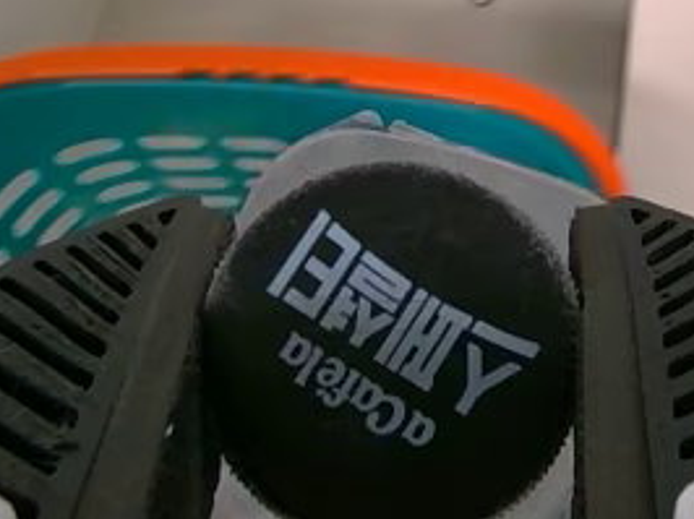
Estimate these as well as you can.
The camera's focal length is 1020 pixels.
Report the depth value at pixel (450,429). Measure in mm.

102 mm

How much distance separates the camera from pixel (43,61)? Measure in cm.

38.5 cm

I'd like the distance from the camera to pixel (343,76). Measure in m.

0.366 m

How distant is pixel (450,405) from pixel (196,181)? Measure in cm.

35.9 cm

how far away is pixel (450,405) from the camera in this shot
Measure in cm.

10.2 cm

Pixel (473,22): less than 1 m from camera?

Yes

